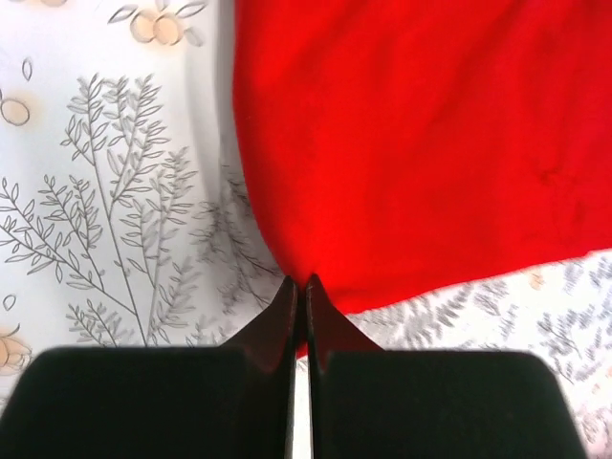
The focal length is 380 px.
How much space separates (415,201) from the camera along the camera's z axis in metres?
0.176

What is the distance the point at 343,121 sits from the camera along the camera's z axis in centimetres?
15.4

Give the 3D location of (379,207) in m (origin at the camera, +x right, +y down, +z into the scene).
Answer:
(0.033, -0.012, 0.171)

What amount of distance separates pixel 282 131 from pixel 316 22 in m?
0.042

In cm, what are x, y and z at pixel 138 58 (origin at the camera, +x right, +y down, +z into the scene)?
(-6.0, -6.2, 13.2)

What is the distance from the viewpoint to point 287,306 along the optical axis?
0.351 feet

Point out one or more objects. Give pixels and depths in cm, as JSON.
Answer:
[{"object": "red cloth", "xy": [431, 134], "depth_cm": 16.9}]

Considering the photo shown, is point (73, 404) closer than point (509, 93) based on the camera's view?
Yes

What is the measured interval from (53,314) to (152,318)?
3.7cm

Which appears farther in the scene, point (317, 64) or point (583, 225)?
point (583, 225)

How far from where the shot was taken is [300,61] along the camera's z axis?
0.142 m

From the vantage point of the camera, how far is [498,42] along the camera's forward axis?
0.543 feet

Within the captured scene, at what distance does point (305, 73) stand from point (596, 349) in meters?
0.284

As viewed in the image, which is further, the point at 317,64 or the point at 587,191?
the point at 587,191

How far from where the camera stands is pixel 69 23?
4.86 inches

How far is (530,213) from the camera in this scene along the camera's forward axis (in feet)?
0.657

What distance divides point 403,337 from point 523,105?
13.2 centimetres

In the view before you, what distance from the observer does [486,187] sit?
0.611 feet
